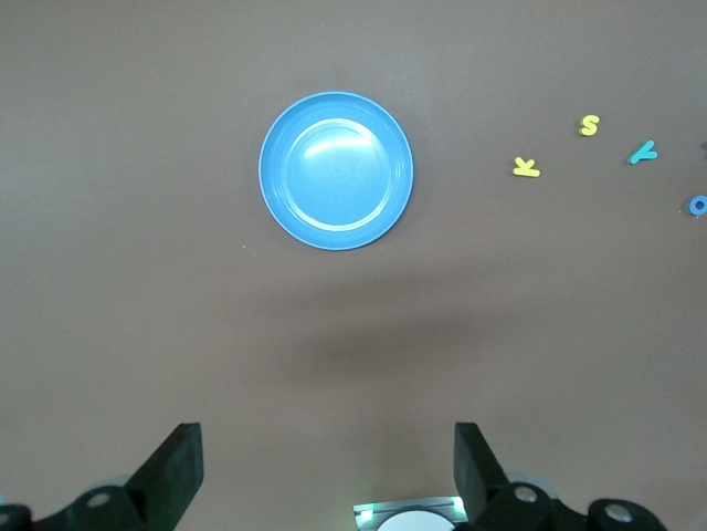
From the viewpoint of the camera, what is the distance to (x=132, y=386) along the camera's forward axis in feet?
2.129

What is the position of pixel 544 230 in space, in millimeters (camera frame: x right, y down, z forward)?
(251, -53, 572)

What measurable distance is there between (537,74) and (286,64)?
31.6 cm

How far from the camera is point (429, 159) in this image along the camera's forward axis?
0.560 metres

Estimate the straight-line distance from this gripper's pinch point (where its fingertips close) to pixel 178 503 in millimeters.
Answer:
57

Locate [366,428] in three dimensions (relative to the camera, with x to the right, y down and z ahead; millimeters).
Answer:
(14, 239, 646)

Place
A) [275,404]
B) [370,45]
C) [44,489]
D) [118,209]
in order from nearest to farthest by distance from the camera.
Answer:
1. [370,45]
2. [118,209]
3. [275,404]
4. [44,489]

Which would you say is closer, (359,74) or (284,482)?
(359,74)

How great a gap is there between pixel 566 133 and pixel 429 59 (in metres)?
0.199

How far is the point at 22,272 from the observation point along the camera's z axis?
0.617 metres

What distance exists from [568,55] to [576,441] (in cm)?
53.7

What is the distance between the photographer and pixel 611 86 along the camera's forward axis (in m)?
0.531

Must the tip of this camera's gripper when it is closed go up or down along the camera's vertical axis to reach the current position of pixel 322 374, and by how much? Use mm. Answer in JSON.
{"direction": "down", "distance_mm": 91}

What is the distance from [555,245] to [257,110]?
433mm

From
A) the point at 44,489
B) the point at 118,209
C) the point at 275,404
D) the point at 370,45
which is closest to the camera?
the point at 370,45

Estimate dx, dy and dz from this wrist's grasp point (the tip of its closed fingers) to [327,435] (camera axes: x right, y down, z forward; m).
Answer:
(-0.035, 0.189, 0.487)

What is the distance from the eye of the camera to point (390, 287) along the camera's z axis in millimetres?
598

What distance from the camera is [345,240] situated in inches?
22.53

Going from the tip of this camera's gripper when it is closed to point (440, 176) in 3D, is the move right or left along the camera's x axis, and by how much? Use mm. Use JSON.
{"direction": "right", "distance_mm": 120}

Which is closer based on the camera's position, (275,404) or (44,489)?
(275,404)

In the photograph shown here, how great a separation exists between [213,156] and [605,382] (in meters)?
0.635

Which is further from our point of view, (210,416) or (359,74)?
(210,416)

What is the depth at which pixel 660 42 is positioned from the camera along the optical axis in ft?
1.699

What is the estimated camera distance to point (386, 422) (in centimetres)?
64.2

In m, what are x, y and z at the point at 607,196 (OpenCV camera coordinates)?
(0.329, -0.097, 0.559)

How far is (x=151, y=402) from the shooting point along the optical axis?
2.142 feet

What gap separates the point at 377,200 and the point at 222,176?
0.211 meters
